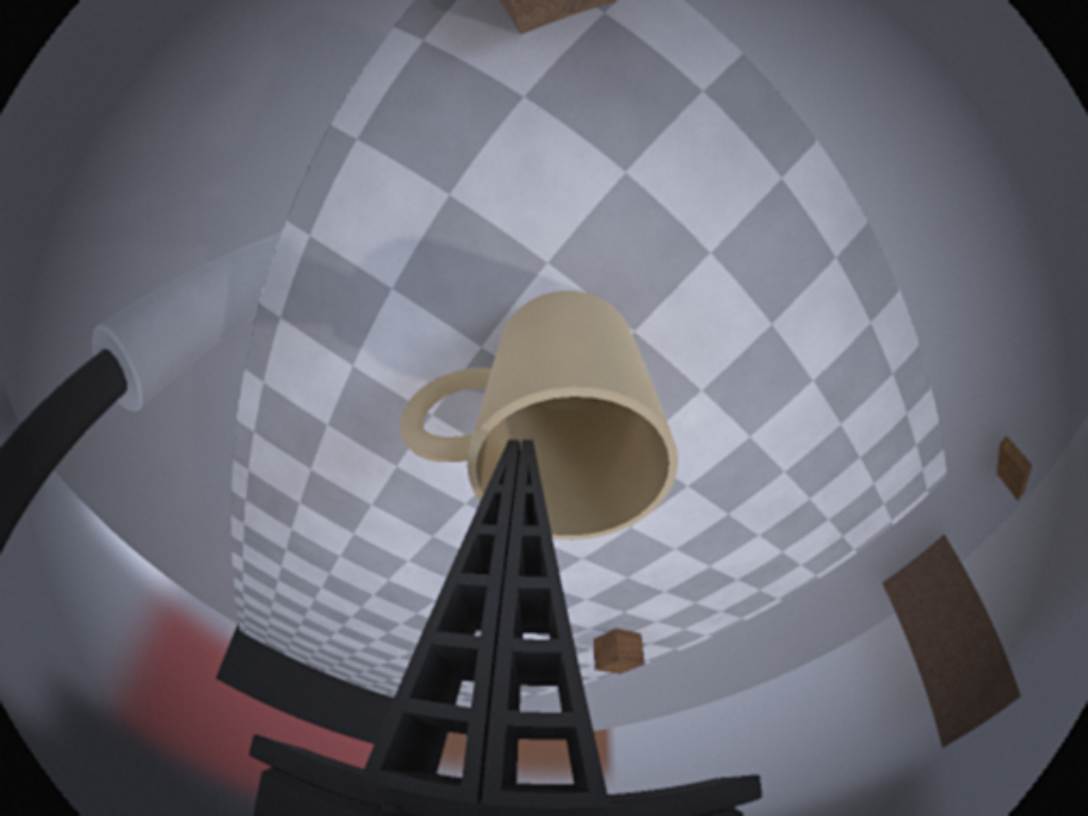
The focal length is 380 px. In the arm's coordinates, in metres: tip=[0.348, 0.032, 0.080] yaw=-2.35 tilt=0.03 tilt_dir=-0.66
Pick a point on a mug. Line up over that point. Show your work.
Mug: pixel (572, 436)
Going straight down, the gripper lands at: (533, 354)
Error right in the picture ≈ 0.020 m
Error up in the picture ≈ -0.035 m
Picture right, in the arm's axes = (cos(yaw), sin(yaw)) = (cos(-2.35), sin(-2.35)) = (-0.703, -0.711)
Picture up, in the arm's axes = (-sin(yaw), cos(yaw)) = (0.711, -0.703)
Move = error right · picture right + error up · picture up = 0.020 · (-0.703, -0.711) + (-0.035) · (0.711, -0.703) = (-0.039, 0.010) m
Target = tip + move = (0.348, 0.032) + (-0.039, 0.010) = (0.309, 0.042) m
Distance to move = √((-0.039)² + 0.010²) = 0.040 m
Already lined up (within 0.02 m)? 0.040 ≥ 0.02, so no
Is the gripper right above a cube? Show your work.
Cube: pixel (617, 651)
Going straight down, the gripper lands at: (533, 354)
Error right in the picture ≈ 0.090 m
Error up in the picture ≈ -0.347 m
Picture right, in the arm's axes = (cos(yaw), sin(yaw)) = (cos(-2.35), sin(-2.35)) = (-0.703, -0.711)
Picture up, in the arm's axes = (-sin(yaw), cos(yaw)) = (0.711, -0.703)
Move = error right · picture right + error up · picture up = 0.090 · (-0.703, -0.711) + (-0.347) · (0.711, -0.703) = (-0.310, 0.180) m
Target = tip + move = (0.348, 0.032) + (-0.310, 0.180) = (0.038, 0.212) m
Distance to move = √((-0.310)² + 0.180²) = 0.358 m
Lined up (within 0.02 m)? 0.358 ≥ 0.02, so no
